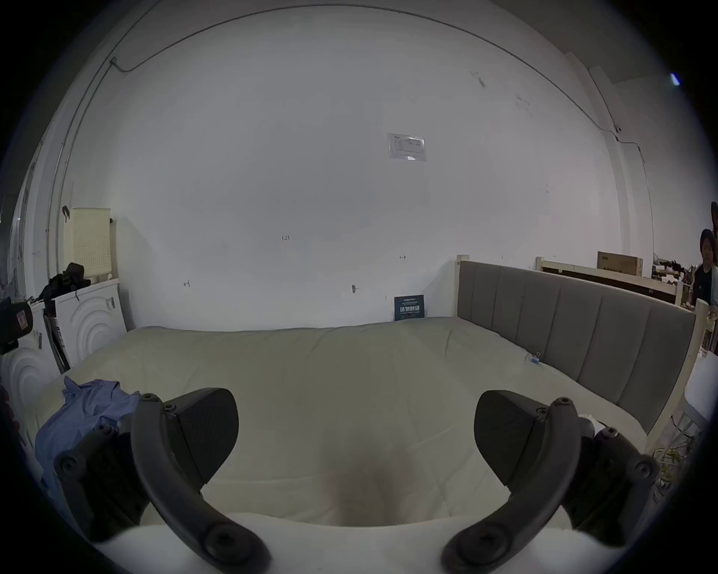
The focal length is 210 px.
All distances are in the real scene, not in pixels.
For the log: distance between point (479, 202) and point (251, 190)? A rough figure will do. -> It comes to 132 centimeters.
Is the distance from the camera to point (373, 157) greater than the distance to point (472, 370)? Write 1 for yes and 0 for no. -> 1
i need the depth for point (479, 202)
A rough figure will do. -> About 113 centimeters from the camera.
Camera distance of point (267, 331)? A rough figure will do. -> About 100 centimeters from the camera.
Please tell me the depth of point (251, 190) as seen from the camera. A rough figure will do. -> Roughly 93 centimeters from the viewpoint.
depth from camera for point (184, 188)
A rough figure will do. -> Looks like 85 centimeters.
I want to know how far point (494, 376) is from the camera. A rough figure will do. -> 52 centimeters.
